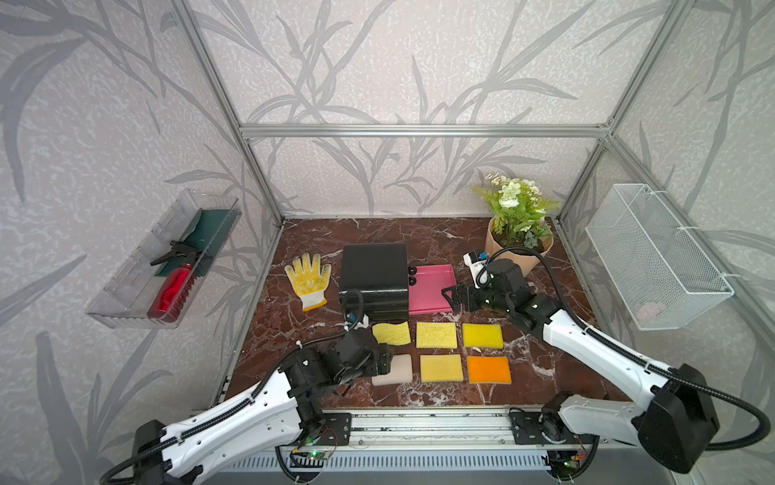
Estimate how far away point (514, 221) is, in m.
0.918
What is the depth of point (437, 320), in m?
0.943
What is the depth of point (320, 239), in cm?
115.6
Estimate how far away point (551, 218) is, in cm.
124.3
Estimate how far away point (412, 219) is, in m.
1.233
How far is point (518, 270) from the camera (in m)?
0.608
